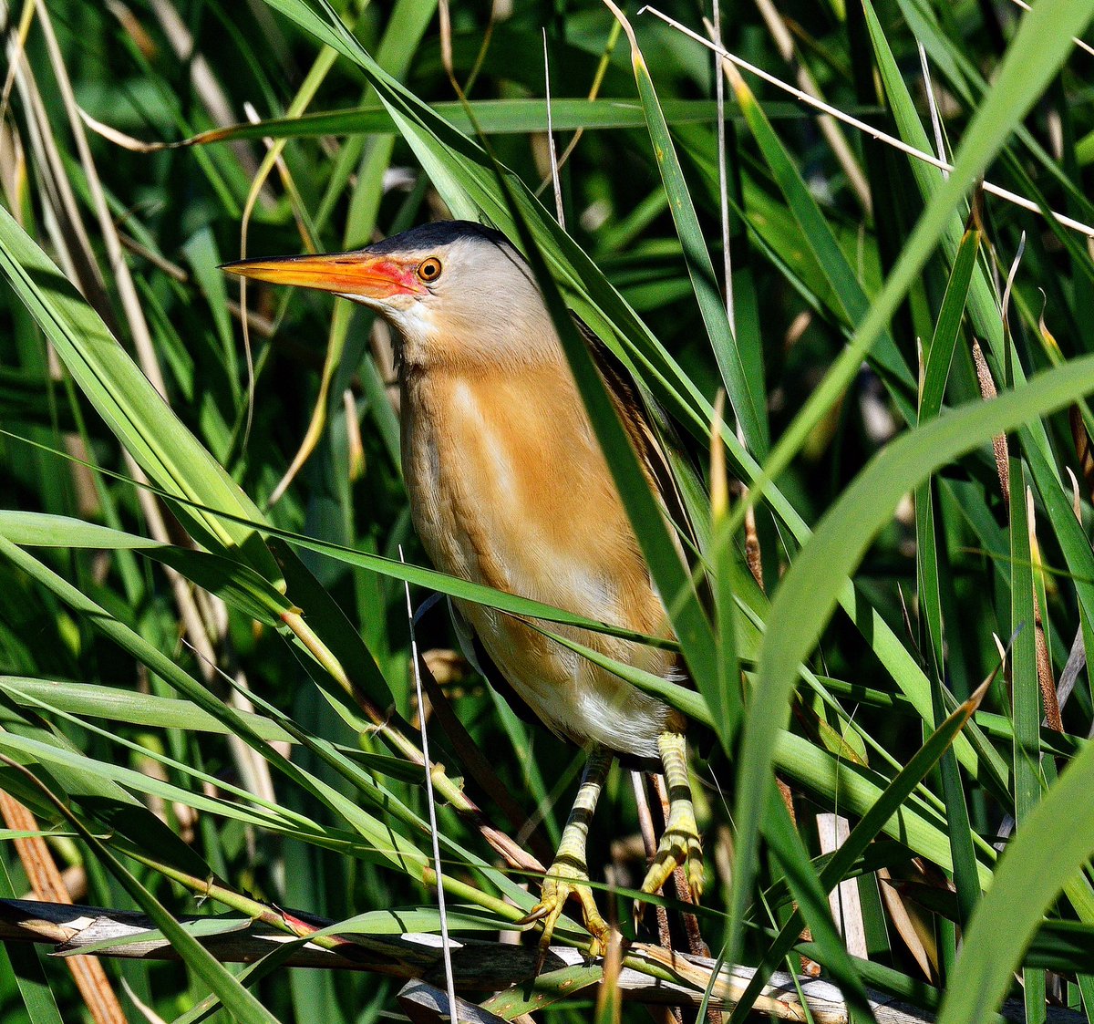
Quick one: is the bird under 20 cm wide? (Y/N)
Y
